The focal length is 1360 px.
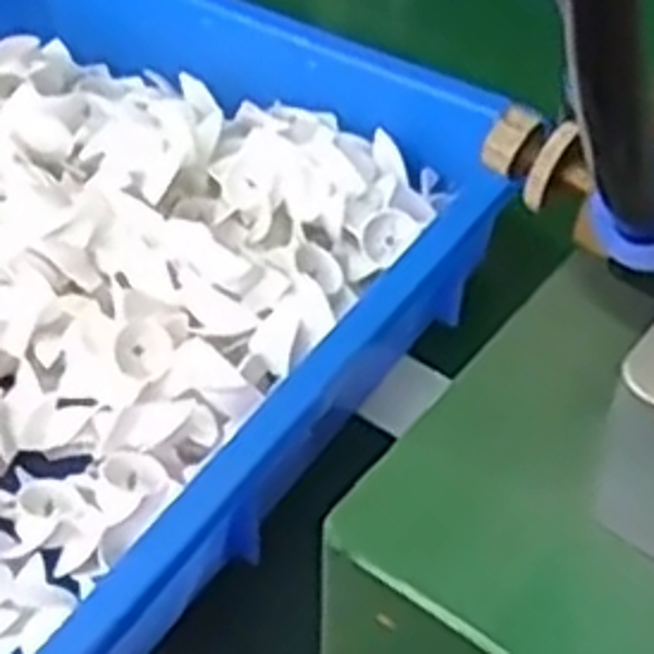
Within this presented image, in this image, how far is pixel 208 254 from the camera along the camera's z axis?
1.740 ft

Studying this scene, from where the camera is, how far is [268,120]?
0.60 metres

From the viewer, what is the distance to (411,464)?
194mm

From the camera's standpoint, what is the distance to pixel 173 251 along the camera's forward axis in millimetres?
546

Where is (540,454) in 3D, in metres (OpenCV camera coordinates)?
(0.030, 0.018, 0.194)

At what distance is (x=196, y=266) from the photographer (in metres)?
0.53

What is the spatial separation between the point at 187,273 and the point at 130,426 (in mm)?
69

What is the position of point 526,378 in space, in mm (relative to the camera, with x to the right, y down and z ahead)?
(29, 7, 202)

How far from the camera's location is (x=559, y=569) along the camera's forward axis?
185mm

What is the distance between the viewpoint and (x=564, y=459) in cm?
19.4

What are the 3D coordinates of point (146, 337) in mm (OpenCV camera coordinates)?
(-69, 4, 516)

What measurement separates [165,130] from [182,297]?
0.08 m

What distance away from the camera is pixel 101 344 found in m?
0.51

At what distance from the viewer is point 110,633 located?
41.3 cm

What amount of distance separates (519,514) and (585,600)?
0.01 metres
